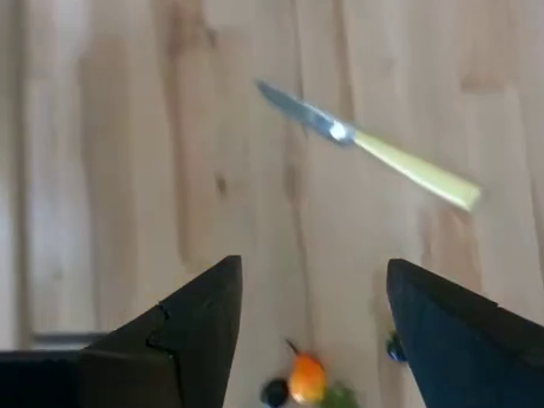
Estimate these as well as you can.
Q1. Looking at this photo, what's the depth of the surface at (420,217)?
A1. 313 millimetres

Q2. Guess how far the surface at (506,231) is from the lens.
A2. 297 millimetres

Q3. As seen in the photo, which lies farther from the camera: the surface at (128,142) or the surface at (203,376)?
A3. the surface at (128,142)

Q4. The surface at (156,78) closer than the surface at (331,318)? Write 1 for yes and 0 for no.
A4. 0

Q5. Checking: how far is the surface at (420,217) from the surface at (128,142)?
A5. 285 millimetres

